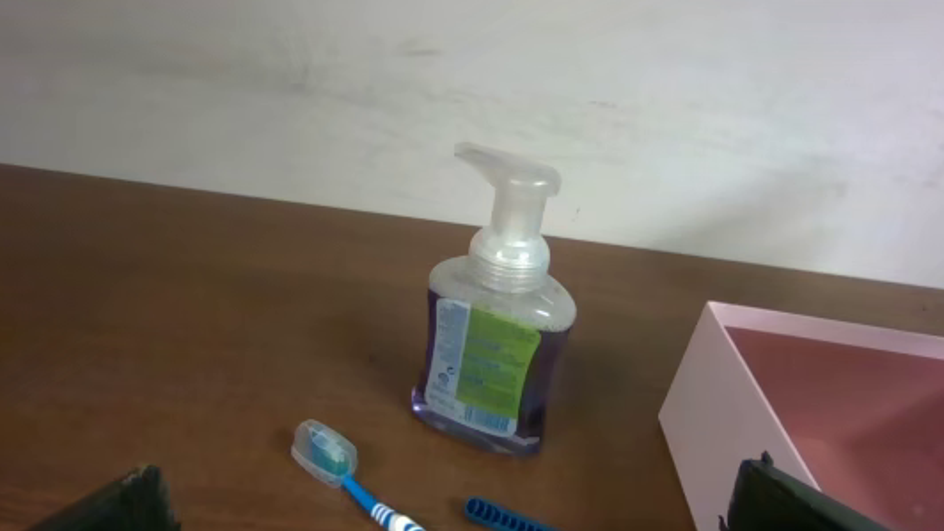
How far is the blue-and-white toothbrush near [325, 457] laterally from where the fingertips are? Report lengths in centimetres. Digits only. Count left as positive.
6.8
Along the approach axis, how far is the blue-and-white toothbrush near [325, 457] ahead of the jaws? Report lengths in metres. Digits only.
0.159
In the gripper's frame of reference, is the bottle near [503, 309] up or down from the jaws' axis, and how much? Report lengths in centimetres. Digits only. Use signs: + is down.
6.4
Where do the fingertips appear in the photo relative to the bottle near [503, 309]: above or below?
Below.
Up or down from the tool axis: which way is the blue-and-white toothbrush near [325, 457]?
down
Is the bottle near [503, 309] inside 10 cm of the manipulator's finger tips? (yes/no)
No.
